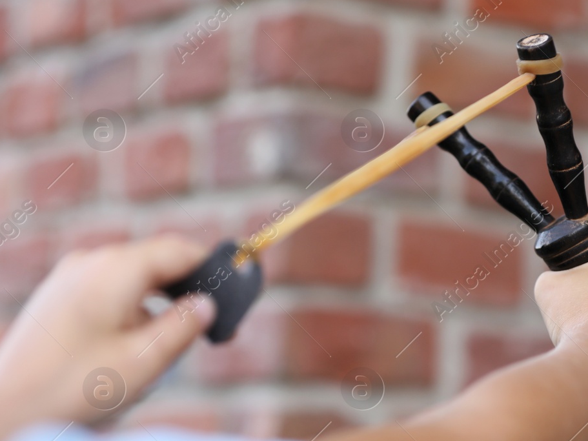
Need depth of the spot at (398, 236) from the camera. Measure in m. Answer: ~2.278 metres
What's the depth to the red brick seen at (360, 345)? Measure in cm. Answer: ~223.5 centimetres
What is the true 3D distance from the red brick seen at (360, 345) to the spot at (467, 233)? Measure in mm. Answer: ~240 millimetres
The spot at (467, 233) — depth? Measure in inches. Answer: ~92.4 inches
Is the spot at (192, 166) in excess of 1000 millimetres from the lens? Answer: Yes
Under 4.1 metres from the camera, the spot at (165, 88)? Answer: Yes
